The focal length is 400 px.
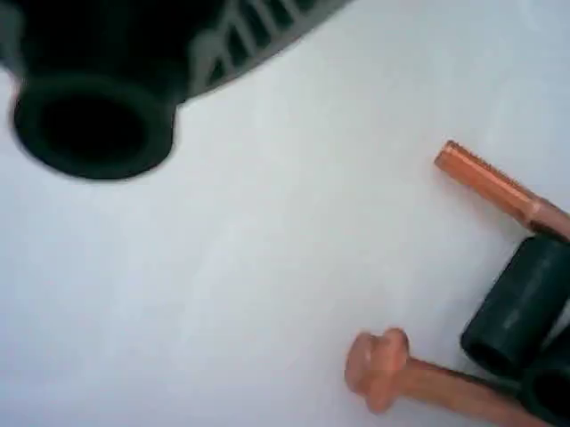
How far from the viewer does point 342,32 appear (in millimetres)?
216

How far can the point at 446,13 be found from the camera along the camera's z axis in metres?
0.213

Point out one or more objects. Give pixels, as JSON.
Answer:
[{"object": "sleeve", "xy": [93, 125]}]

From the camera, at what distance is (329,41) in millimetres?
218
